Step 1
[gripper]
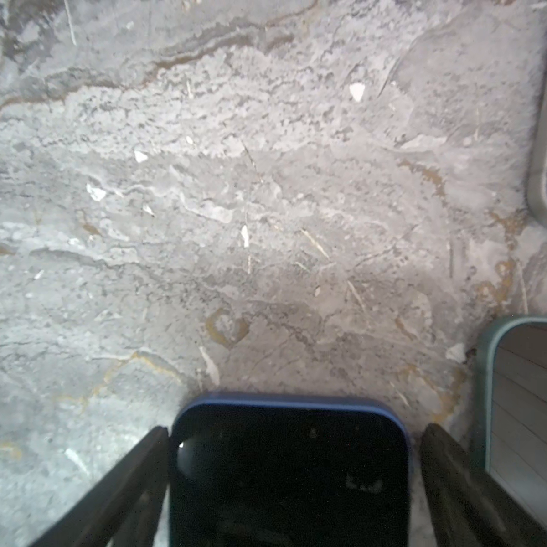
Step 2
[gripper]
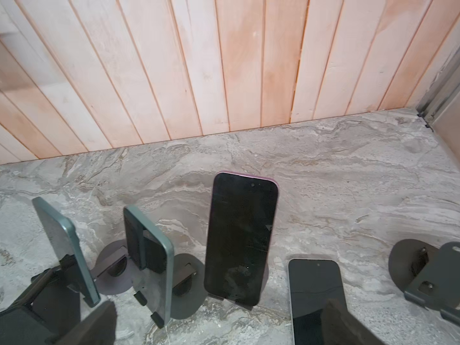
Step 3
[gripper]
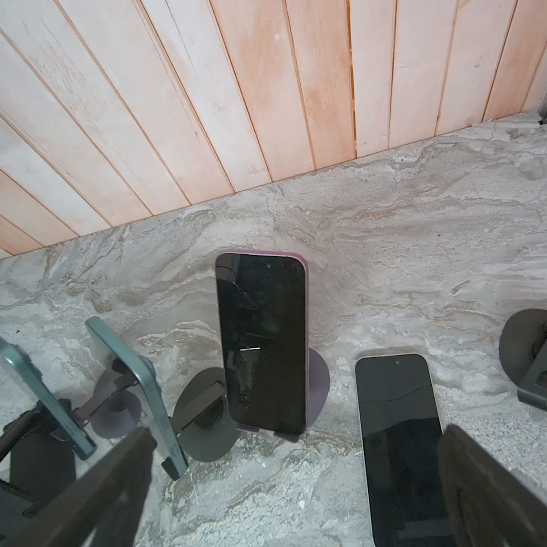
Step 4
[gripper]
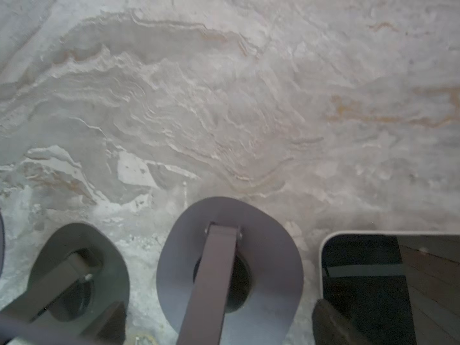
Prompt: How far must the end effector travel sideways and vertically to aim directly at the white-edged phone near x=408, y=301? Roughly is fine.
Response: 0.09 m right and 0.00 m up

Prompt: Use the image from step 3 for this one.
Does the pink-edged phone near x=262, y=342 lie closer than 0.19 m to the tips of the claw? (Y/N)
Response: Y

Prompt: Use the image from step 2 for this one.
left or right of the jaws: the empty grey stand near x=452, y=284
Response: right

